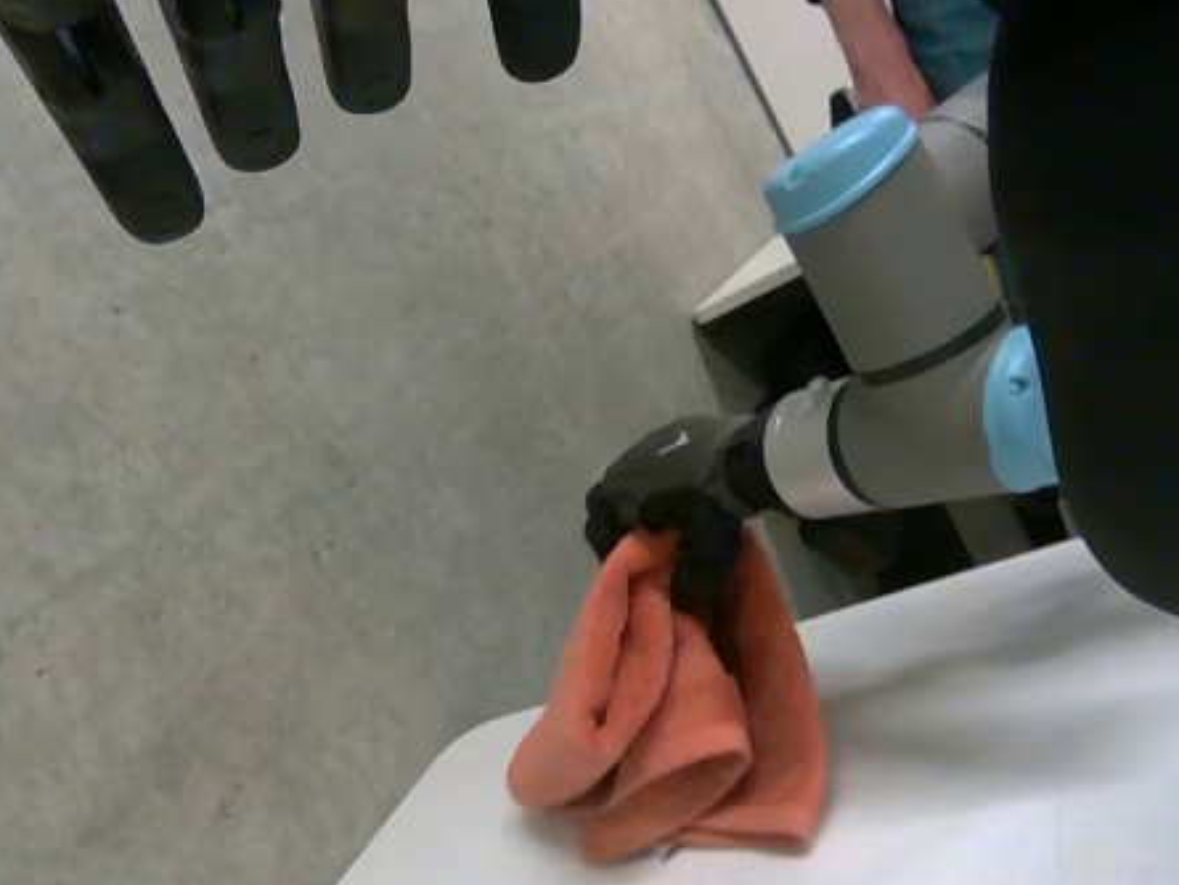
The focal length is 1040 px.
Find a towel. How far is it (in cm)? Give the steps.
Location: (666, 743)
Edges: (655, 532), (671, 845)
Size in pixels = sqrt((671 - 655)**2 + (845 - 532)**2) = 313 px
True size ~ 17.9 cm
Distance from the camera = focal length * true size / size in pixels = 1040 * 17.9 / 313 = 59.5 cm
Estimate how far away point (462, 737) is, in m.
0.947
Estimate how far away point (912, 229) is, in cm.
44.7
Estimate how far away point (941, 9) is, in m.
1.044
